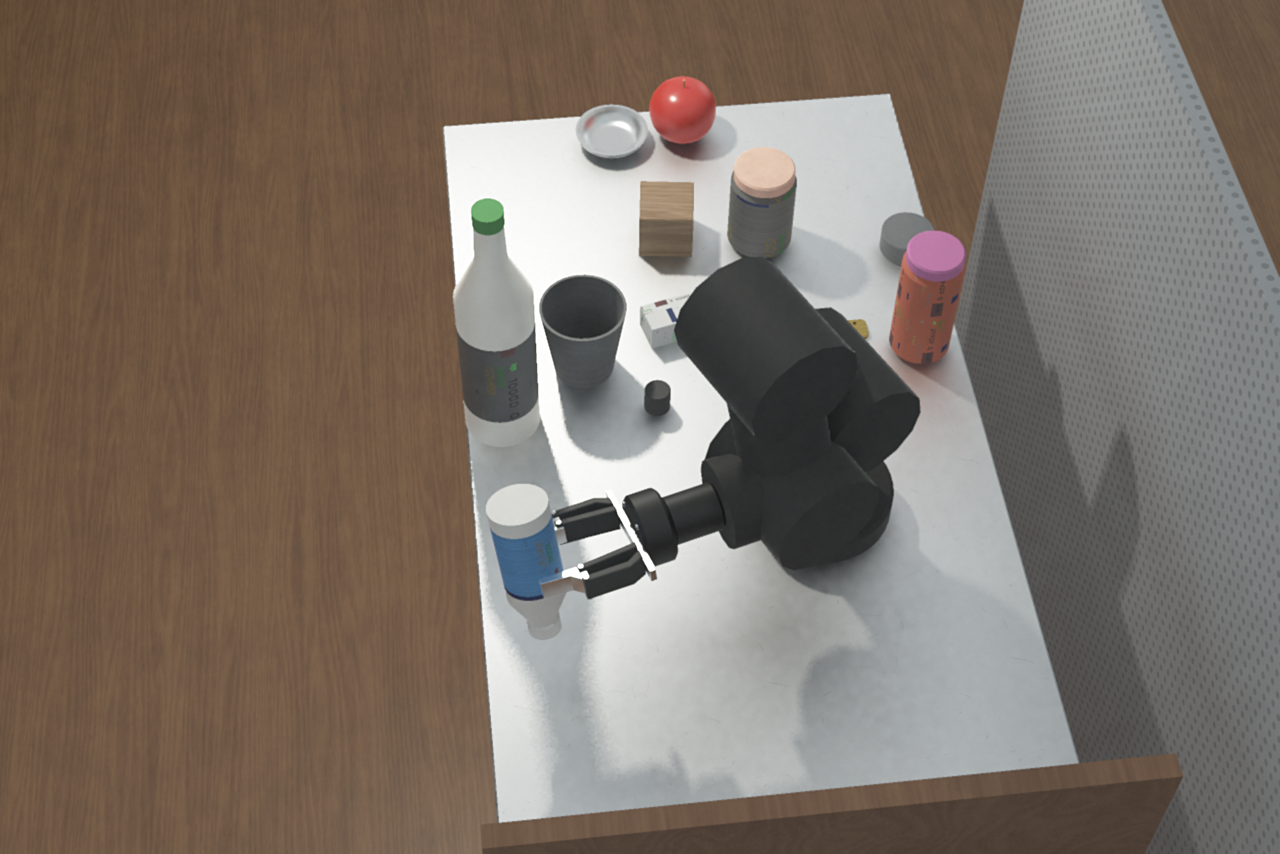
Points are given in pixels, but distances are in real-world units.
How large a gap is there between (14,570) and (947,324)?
162.3 centimetres

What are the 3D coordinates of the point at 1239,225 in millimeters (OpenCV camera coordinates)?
(509, -171, 1637)

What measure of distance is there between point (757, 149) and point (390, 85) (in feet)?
5.549

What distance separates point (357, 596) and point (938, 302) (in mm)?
1279

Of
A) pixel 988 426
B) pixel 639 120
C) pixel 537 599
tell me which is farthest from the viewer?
pixel 988 426

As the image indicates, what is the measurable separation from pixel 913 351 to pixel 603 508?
0.442 metres

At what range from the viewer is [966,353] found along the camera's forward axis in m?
2.574

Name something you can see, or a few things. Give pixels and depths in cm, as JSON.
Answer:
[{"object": "jar", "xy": [927, 297], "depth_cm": 191.6}]

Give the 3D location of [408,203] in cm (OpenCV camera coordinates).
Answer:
(-40.9, -39.5, 340.4)

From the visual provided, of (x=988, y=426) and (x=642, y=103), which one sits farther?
(x=642, y=103)

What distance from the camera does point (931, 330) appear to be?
6.413 ft

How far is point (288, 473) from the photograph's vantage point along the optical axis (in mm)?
3043

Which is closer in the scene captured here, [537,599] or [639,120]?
[537,599]

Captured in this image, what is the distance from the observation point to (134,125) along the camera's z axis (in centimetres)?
351.7

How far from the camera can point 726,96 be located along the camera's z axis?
3580 mm

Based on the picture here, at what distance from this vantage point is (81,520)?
2.984 m

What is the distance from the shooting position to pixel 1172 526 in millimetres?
1848

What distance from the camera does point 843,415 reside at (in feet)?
5.525
